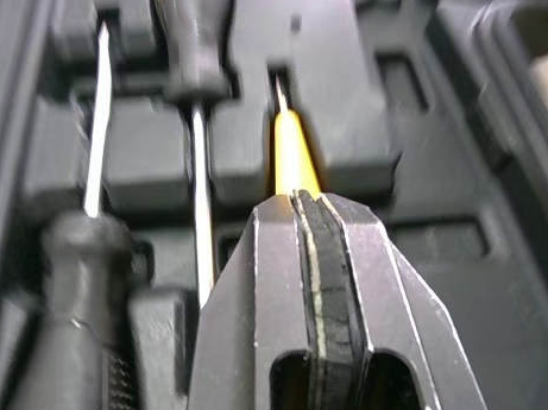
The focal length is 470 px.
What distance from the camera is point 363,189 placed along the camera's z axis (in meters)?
0.127

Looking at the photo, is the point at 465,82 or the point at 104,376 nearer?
the point at 104,376

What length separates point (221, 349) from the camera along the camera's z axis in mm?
58

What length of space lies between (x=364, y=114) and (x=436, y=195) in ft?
0.101

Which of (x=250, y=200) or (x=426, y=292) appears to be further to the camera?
(x=250, y=200)

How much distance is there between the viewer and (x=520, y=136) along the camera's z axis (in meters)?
0.141

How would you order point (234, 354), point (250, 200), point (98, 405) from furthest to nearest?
point (250, 200), point (98, 405), point (234, 354)

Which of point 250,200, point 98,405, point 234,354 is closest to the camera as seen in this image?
point 234,354

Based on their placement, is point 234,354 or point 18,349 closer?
point 234,354

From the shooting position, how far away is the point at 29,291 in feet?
0.361

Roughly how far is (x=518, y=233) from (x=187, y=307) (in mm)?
89

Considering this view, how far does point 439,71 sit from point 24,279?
14.4 centimetres

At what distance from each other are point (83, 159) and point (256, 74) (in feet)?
0.182

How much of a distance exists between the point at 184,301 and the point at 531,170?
0.103 meters

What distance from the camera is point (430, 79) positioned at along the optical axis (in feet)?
0.519

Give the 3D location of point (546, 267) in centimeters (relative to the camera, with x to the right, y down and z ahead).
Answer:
(7.1, 1.6, 11.9)

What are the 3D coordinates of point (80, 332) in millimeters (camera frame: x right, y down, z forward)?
(-40, 26, 96)

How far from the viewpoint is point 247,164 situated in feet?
0.404

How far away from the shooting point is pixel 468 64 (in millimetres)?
160

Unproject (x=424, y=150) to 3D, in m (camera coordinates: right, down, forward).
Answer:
(0.044, -0.016, 0.136)

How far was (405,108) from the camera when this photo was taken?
14.9 cm

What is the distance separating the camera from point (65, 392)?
0.088 m

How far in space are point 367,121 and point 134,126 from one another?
65 millimetres
